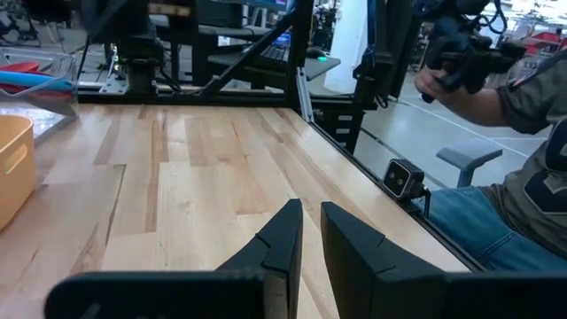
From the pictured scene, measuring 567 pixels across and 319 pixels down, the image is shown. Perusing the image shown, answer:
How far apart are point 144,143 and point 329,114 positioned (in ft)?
1.598

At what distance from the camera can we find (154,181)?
1.236 ft

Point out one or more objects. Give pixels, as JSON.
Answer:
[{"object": "seated person", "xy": [525, 169]}]

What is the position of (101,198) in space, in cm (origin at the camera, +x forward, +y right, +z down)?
(32.9, -21.4, 4.2)

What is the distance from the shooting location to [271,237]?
0.074 meters

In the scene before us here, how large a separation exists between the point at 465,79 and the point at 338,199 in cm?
25.9

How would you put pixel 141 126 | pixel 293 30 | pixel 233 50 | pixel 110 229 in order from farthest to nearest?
1. pixel 233 50
2. pixel 293 30
3. pixel 141 126
4. pixel 110 229

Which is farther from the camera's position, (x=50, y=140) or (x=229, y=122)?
(x=229, y=122)

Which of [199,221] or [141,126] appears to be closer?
[199,221]

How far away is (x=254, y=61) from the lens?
2.200ft

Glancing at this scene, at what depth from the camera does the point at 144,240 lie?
0.282 meters

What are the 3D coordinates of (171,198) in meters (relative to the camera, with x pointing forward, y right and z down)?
(0.351, -0.140, 0.043)

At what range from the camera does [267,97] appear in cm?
75.5

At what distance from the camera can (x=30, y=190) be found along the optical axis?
0.306 meters

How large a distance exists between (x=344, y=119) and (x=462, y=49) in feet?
1.369

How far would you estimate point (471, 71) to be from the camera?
0.409m

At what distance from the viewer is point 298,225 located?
0.083m

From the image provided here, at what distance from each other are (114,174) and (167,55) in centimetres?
35.7
